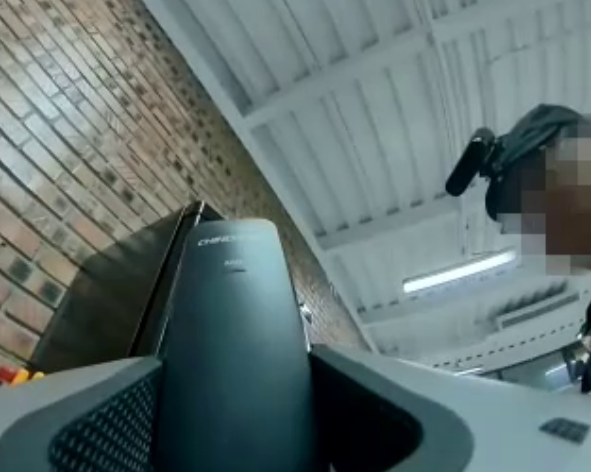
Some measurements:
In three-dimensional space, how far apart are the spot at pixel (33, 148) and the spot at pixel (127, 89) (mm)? 495 mm.
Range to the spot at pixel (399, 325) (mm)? 4070 mm.
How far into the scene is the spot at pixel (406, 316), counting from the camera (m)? 3.815 m.
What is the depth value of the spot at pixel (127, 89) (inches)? 32.9 in.
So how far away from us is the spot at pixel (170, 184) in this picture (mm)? 954 mm.
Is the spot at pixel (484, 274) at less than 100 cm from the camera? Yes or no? No.
